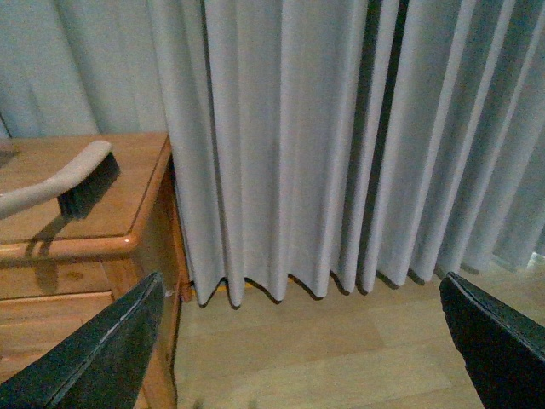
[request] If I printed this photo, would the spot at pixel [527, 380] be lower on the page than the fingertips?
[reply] yep
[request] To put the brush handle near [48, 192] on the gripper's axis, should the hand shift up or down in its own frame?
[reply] down
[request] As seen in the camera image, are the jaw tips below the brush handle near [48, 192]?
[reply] yep
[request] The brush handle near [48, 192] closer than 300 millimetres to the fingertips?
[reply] nope
